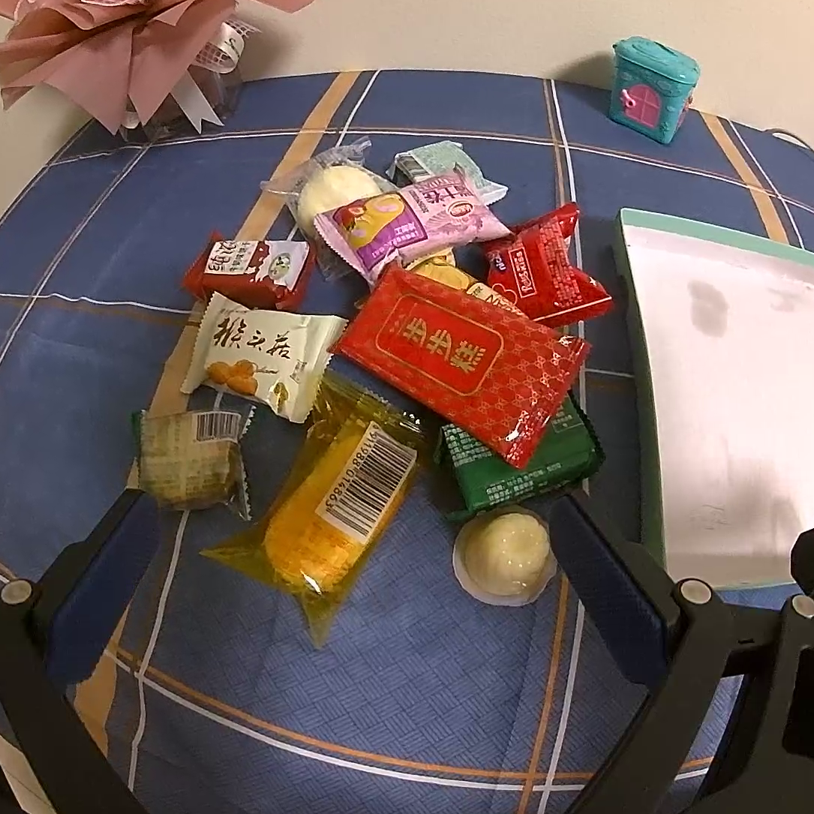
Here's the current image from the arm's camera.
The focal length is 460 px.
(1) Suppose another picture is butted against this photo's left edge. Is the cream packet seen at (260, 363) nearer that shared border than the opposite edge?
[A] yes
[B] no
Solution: [A]
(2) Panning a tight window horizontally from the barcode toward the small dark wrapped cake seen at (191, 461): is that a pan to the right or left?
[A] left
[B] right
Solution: [A]
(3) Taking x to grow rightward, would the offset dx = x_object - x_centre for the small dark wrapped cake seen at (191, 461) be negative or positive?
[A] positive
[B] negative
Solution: [B]
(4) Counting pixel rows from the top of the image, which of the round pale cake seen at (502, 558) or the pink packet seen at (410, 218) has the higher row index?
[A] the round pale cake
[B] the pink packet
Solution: [A]
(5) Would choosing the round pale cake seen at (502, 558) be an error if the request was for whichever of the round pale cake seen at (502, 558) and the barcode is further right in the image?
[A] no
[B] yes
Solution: [A]
